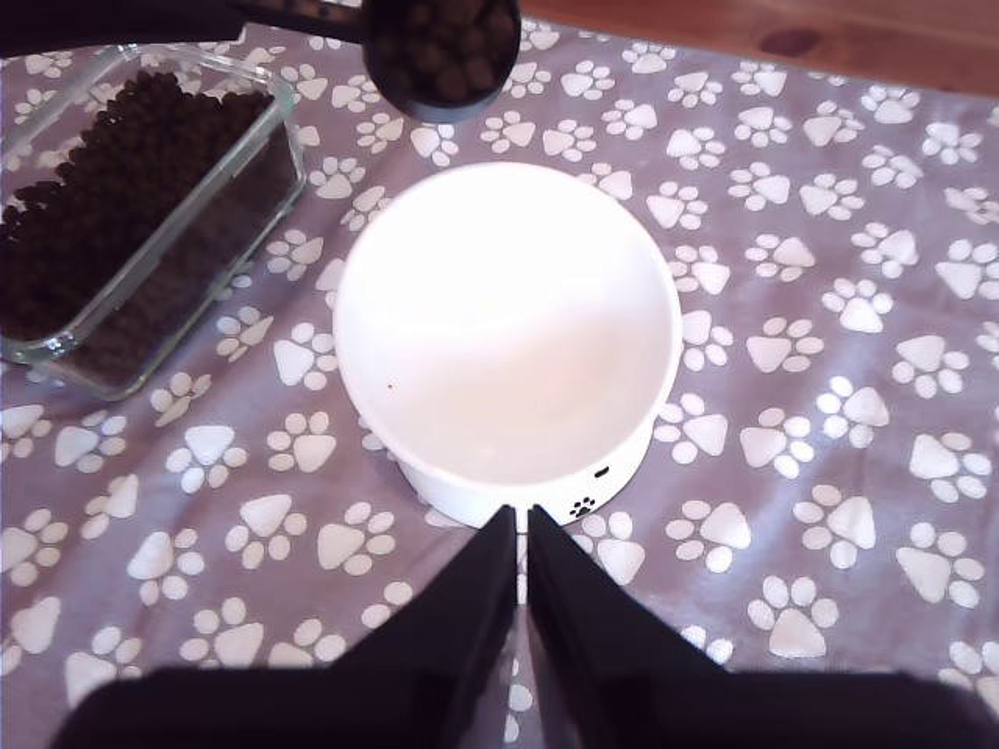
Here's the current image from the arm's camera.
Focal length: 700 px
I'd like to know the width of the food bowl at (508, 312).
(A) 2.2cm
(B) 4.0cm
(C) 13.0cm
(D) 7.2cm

(C)

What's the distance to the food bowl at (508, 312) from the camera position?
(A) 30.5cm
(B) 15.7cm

(A)

